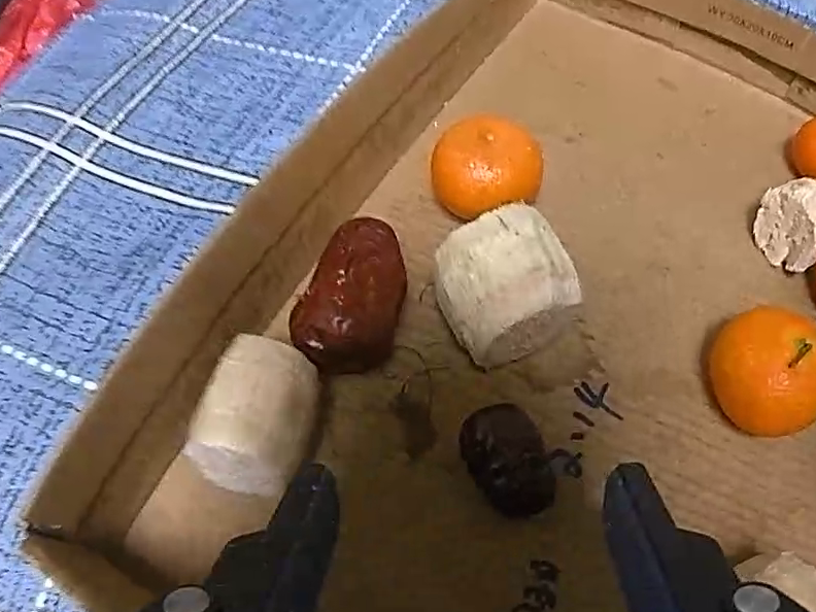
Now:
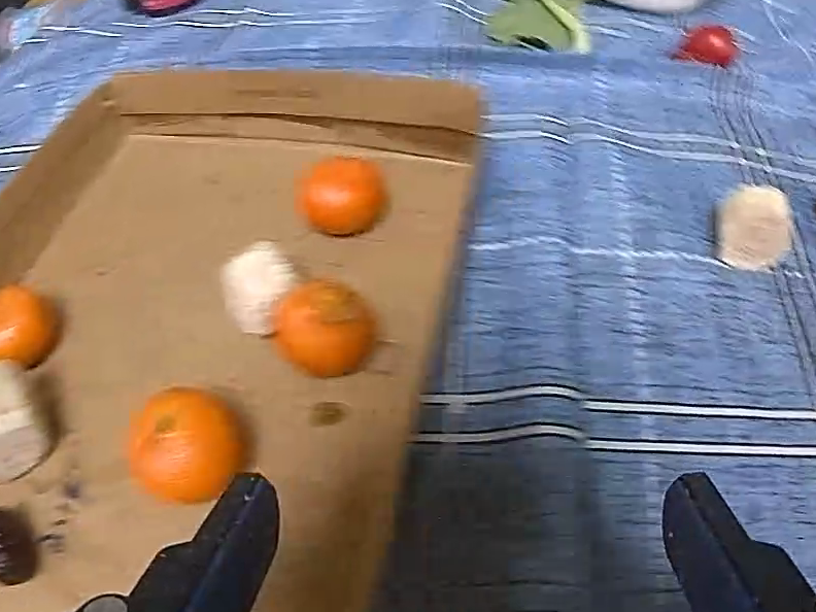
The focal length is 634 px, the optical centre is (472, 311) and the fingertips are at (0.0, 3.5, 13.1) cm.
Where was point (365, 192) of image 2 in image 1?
out of view
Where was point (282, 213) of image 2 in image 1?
[761, 150]
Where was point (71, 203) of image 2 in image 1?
[491, 48]
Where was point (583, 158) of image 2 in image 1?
out of view
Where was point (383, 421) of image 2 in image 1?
out of view
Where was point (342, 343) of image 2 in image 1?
out of view
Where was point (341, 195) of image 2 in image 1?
out of view
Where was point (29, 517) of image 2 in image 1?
[535, 423]
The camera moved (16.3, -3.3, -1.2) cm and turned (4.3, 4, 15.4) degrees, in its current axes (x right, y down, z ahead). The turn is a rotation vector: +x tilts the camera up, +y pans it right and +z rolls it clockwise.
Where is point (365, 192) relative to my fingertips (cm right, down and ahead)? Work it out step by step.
Match in image 1: out of view, so can't triangulate
Depth ≈ 24.1 cm
Right of the camera ≈ -4.2 cm
Down from the camera ≈ -4.6 cm
Offset = (right, down, depth) - fingertips = (-4.2, -4.6, 24.1) - (0.0, 3.5, 13.1) = (-4.2, -8.1, 11.0) cm
Would the fingertips close on that exact spot? no
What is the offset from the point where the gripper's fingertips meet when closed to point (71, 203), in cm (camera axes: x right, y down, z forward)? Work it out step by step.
Match in image 1: (491, 48)
Lens distortion: too large to triangulate
Depth ≈ 26.7 cm
Right of the camera ≈ -20.0 cm
Down from the camera ≈ -5.4 cm
Offset = (right, down, depth) - fingertips = (-20.0, -5.4, 26.7) - (0.0, 3.5, 13.1) = (-20.0, -8.9, 13.6) cm
Would the fingertips close on that exact spot? no
